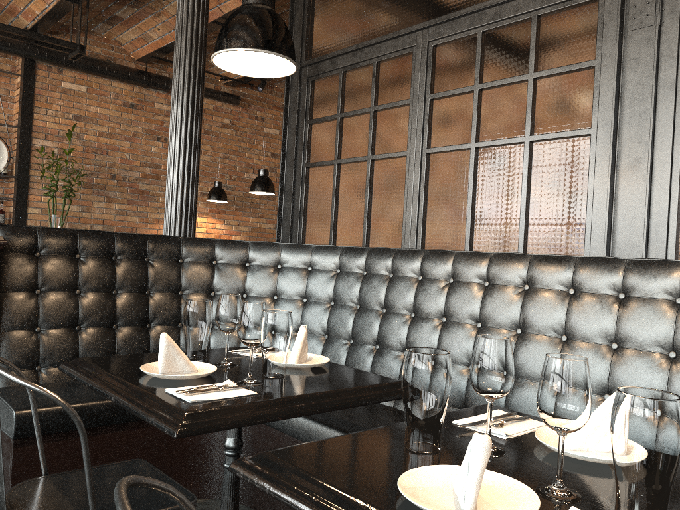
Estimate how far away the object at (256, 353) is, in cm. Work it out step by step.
Edges: (230, 350), (288, 353)
Real size: about 22.5 cm
Apparent size = sqrt((288 - 230)^2 + (353 - 350)^2) = 58 px
Focal length: about 590 px
Depth = focal length * real size / apparent size = 590 * 22.5 / 58 = 228.9 cm
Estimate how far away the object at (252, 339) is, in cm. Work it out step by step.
Edges: (252, 301), (244, 384)
Real size: about 24.9 cm
Apparent size = sqrt((252 - 244)^2 + (384 - 301)^2) = 83 px
Depth = focal length * real size / apparent size = 590 * 24.9 / 83 = 177.0 cm
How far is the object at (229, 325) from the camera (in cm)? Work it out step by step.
Edges: (231, 293), (221, 367)
Real size: about 25.5 cm
Apparent size = sqrt((231 - 221)^2 + (367 - 293)^2) = 75 px
Depth = focal length * real size / apparent size = 590 * 25.5 / 75 = 200.6 cm
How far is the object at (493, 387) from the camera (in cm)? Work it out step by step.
Edges: (491, 334), (491, 456)
Real size: about 26.2 cm
Apparent size = 456 - 334 = 122 px
Depth = focal length * real size / apparent size = 590 * 26.2 / 122 = 126.7 cm
